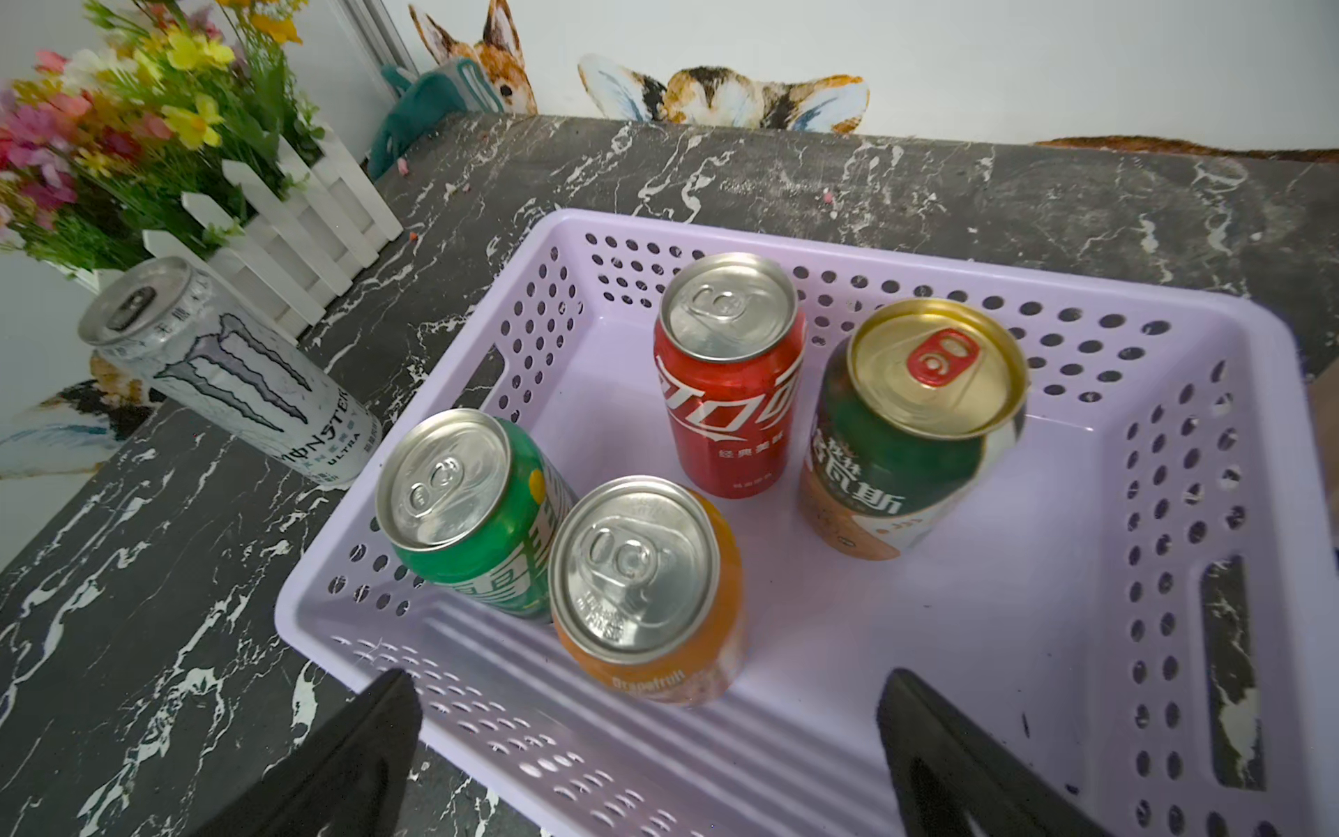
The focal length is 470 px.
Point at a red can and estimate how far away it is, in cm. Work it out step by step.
Pixel: (732, 321)
Edge pixels: (656, 363), (797, 385)
Size in pixels = √((797 − 656)² + (385 − 363)²) = 143 px
Real size ≈ 5.9 cm
Distance = focal length × real size ÷ size in pixels = 470 × 5.9 ÷ 143 = 19.4 cm
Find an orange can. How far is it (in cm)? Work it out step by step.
Pixel: (644, 559)
Edge pixels: (552, 598), (742, 584)
Size in pixels = √((742 − 552)² + (598 − 584)²) = 191 px
Real size ≈ 6.0 cm
Distance = focal length × real size ÷ size in pixels = 470 × 6.0 ÷ 191 = 14.8 cm
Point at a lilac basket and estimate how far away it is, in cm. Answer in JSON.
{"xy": [1141, 527], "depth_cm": 19.9}
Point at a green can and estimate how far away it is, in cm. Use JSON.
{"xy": [476, 501], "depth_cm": 17.0}
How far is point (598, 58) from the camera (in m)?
0.50
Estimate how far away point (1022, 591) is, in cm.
22.0
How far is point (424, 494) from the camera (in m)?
0.17
